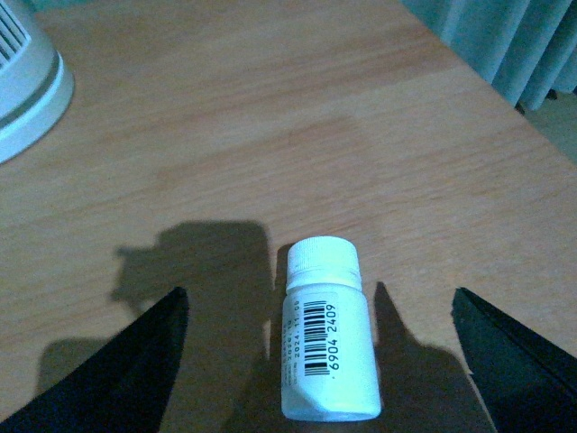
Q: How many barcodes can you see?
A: I can see one barcode.
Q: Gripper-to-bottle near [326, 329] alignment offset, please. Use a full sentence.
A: To point right at the bottle near [326, 329], I need to shift 0.004 m right and 0.015 m down.
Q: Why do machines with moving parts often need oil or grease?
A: Lubrication reduces friction and wear between the moving parts.
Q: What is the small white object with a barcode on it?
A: A small white bottle
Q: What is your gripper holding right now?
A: My gripper isn't holding anything; its jaws are open.
